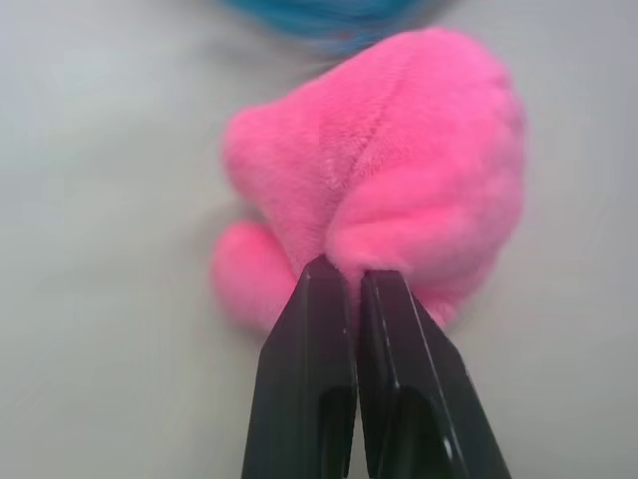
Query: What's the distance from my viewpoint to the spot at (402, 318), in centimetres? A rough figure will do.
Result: About 7 centimetres.
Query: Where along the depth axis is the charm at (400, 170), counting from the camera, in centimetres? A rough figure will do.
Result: About 9 centimetres.
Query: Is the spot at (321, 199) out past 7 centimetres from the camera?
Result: Yes.
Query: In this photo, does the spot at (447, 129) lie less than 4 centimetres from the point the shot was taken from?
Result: No.
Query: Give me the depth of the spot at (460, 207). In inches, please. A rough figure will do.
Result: About 4 inches.
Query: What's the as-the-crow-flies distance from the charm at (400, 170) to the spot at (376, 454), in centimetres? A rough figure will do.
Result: About 6 centimetres.
